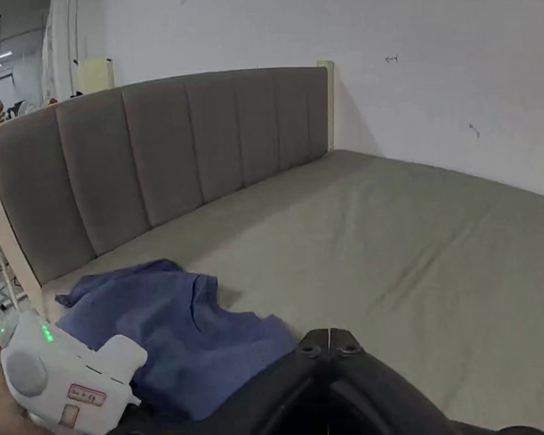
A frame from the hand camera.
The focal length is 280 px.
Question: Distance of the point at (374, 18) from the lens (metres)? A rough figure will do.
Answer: I'd estimate 0.84 metres.

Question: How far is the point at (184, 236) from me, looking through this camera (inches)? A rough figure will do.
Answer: Roughly 26 inches.

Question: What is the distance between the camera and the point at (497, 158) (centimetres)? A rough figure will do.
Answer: 73 centimetres or so.

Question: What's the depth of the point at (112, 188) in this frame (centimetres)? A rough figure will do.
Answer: About 61 centimetres from the camera.

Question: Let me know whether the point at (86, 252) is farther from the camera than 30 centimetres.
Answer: yes

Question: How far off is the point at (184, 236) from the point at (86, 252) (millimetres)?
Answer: Estimated: 249 millimetres.

